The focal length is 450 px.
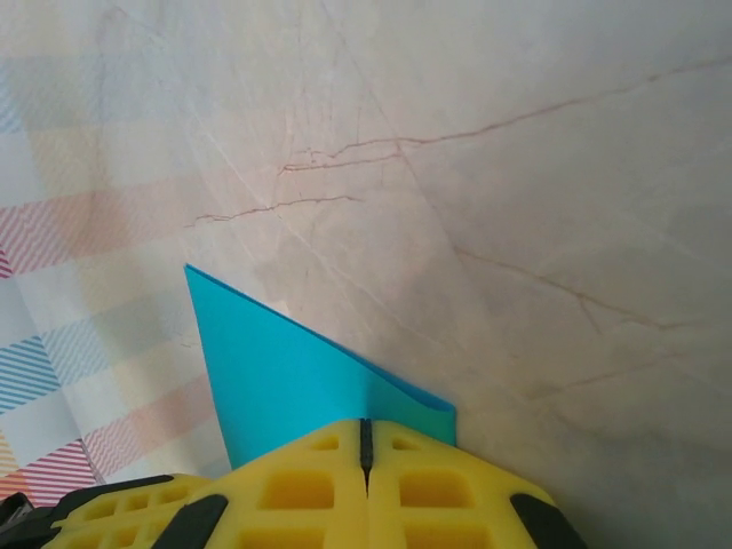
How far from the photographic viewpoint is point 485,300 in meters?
0.064

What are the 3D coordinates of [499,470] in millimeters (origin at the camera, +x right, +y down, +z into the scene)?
(21, 29, 68)

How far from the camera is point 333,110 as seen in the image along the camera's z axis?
72 millimetres

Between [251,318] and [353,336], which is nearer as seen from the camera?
[353,336]

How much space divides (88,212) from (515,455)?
200mm

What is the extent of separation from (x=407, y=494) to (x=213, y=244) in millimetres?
81

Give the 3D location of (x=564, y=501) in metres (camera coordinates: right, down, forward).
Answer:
(0.030, 0.033, 0.066)

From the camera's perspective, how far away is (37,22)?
0.161 metres

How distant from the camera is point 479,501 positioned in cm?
6.2

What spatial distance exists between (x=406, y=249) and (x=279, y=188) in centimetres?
3.3

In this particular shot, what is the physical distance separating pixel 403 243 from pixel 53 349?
21.95 inches

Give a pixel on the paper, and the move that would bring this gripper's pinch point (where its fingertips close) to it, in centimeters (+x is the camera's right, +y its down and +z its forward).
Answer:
(275, 366), offset (-2.3, -1.2, 2.3)

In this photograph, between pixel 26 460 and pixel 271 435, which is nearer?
pixel 271 435

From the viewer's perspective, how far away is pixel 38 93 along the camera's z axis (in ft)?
0.628

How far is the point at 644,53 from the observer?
1.63 inches

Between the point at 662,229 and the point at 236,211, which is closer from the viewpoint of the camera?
the point at 662,229

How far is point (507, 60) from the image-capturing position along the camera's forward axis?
0.050 metres

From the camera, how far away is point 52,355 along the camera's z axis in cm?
51.6
